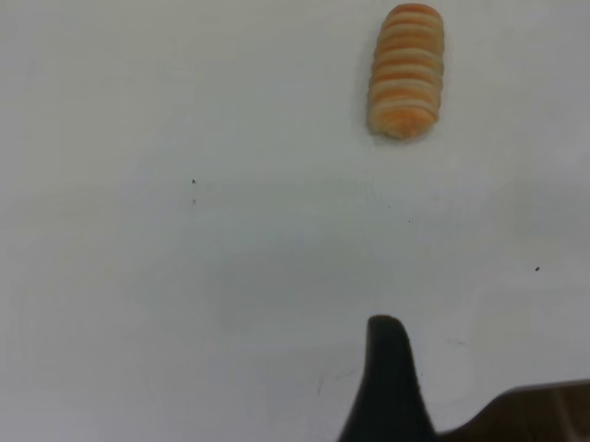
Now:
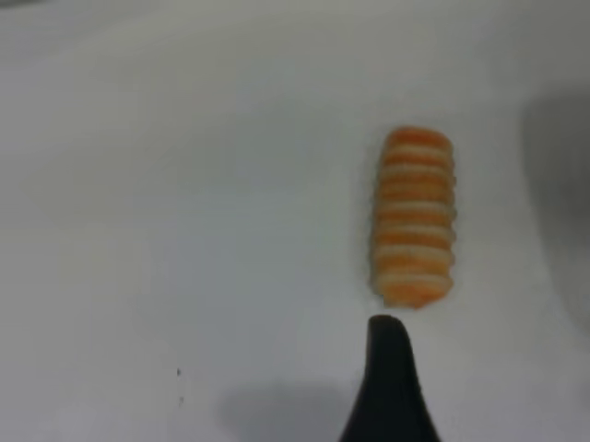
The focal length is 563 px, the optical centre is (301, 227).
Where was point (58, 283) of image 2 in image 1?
[93, 115]
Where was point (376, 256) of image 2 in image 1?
[373, 93]
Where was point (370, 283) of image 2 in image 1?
[366, 126]
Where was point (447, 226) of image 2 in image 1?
[437, 73]
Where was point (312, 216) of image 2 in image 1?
[319, 77]
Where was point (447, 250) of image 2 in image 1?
[437, 91]
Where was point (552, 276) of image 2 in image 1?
[529, 126]
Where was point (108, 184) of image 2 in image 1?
[144, 47]
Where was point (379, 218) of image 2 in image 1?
[377, 68]
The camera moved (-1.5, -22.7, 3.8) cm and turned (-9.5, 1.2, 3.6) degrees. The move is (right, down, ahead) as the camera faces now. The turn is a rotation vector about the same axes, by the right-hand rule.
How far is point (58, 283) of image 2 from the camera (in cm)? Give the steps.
In image 1: (93, 115)
Lens distortion: small
Corrected for the turn = (93, 115) rotated by (9.5, -1.2, -3.6) degrees = (59, 27)
Parallax in y = 27 - 283 = -256 px
Pixels from centre = 27 - 227 = -200 px
Depth = (focal length × move down - pixels from centre × move ahead) / parallax = (563 × (-22.7) - (-200) × 3.8) / (-256) = (-12780.1 - (-760)) / (-256) = -12020.1 / (-256) = 47.0 cm
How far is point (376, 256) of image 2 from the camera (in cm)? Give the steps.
In image 1: (373, 93)
Lens distortion: small
Corrected for the turn = (373, 93) rotated by (9.5, -1.2, -3.6) degrees = (353, -14)
Parallax in y = -14 - 256 = -270 px
Pixels from centre = -14 - 227 = -241 px
Depth = (focal length × move down - pixels from centre × move ahead) / parallax = (563 × (-22.7) - (-241) × 3.8) / (-270) = (-12780.1 - (-915.8)) / (-270) = -11864.3 / (-270) = 43.9 cm
